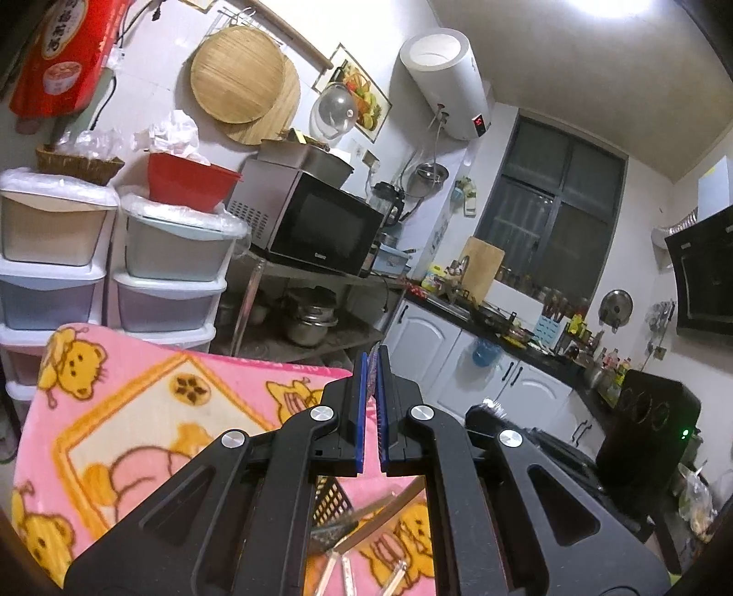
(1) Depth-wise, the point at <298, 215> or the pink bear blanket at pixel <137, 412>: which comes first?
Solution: the pink bear blanket at pixel <137, 412>
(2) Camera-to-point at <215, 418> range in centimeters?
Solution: ~43.1 cm
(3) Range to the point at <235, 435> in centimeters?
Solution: ~6.7 cm
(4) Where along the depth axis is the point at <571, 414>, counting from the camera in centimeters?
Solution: ~114.6 cm
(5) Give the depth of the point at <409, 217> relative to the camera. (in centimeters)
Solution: ~206.7 cm
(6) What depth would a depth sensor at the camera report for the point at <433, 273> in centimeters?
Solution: ~224.8 cm
